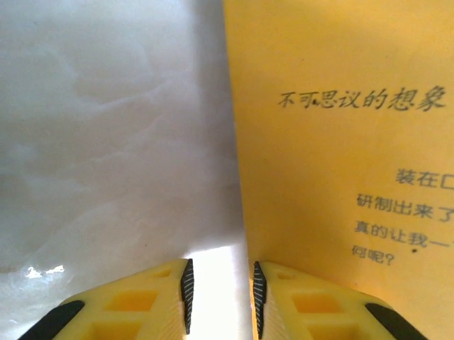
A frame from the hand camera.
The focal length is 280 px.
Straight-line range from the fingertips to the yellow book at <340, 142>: 5.7 centimetres.
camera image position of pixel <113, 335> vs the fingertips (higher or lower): Lower.
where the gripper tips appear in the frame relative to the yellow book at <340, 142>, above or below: Below.
